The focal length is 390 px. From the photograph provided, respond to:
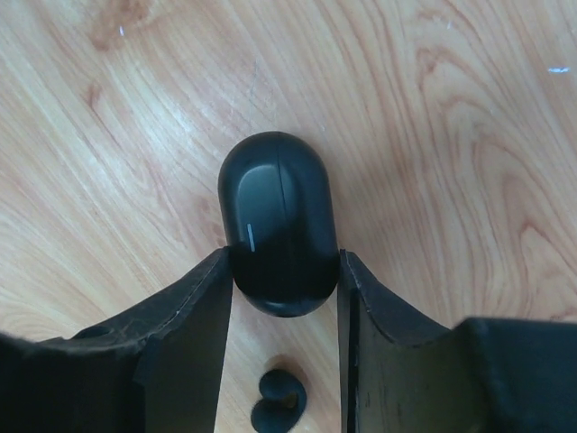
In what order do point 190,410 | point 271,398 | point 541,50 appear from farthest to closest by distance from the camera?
point 271,398 → point 541,50 → point 190,410

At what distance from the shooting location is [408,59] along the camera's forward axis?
139 mm

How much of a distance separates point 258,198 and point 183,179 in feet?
0.133

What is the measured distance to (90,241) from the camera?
162 mm

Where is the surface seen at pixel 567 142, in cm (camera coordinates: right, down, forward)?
(10.3, -2.8, 14.0)

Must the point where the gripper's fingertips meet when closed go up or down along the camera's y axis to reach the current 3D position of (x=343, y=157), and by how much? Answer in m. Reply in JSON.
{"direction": "up", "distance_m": 0.040}

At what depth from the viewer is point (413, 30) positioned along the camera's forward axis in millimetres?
137

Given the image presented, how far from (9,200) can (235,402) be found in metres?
0.129

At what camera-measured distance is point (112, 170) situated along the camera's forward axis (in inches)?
6.11

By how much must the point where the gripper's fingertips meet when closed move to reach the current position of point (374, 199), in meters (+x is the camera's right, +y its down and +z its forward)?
(0.037, -0.024, 0.000)

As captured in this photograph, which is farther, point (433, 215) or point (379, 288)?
point (433, 215)

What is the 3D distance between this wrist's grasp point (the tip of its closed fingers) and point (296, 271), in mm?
19

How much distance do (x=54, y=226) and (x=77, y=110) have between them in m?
0.049

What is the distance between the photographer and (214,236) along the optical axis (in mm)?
157

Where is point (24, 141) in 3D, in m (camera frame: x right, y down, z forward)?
(-0.106, -0.030, 0.155)

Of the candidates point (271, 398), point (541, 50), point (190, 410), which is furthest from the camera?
point (271, 398)

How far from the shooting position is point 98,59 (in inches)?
5.79

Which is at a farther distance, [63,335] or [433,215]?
[63,335]

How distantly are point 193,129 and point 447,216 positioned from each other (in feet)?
0.341

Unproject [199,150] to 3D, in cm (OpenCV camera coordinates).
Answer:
(-3.4, -2.6, 15.1)

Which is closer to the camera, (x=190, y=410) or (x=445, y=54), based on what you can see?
(x=190, y=410)

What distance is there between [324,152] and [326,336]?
76mm

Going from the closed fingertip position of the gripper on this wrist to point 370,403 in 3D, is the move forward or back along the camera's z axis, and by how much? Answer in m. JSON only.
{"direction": "back", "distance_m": 0.071}

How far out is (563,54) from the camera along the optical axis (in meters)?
0.134

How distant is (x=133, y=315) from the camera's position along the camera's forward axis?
0.086 m

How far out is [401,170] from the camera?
0.481ft
